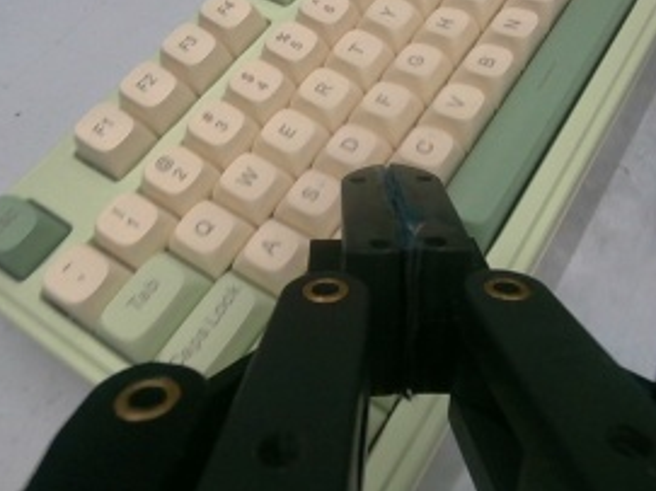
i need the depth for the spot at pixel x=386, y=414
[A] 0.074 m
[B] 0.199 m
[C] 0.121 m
[C] 0.121 m
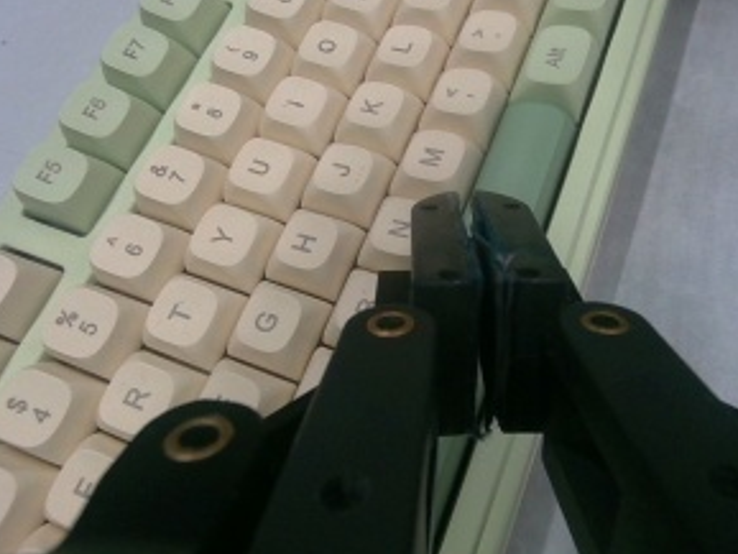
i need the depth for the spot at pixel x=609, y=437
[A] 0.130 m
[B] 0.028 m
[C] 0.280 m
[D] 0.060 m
[D] 0.060 m
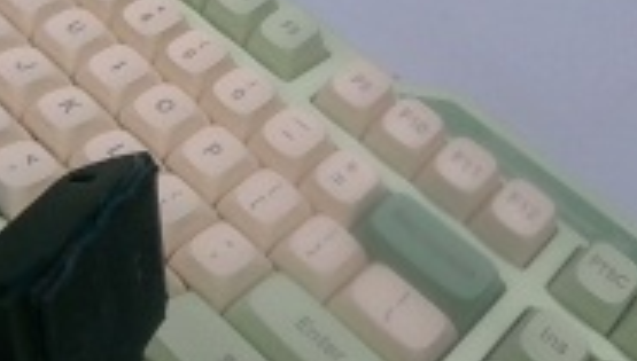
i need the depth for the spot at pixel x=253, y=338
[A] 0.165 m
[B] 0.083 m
[A] 0.165 m
